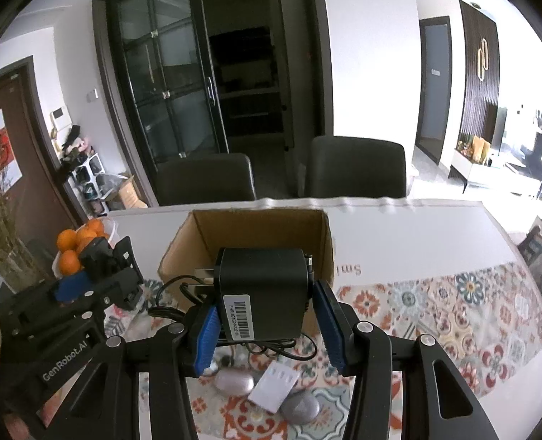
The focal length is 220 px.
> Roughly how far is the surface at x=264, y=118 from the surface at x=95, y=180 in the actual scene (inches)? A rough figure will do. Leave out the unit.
94
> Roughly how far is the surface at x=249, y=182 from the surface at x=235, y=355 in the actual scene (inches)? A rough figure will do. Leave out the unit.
19
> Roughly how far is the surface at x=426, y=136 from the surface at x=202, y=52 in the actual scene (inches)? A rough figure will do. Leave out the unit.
135
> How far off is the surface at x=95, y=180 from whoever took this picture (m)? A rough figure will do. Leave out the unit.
1.41
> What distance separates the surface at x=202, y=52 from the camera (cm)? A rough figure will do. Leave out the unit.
106
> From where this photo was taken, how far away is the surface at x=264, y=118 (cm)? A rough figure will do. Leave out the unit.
299
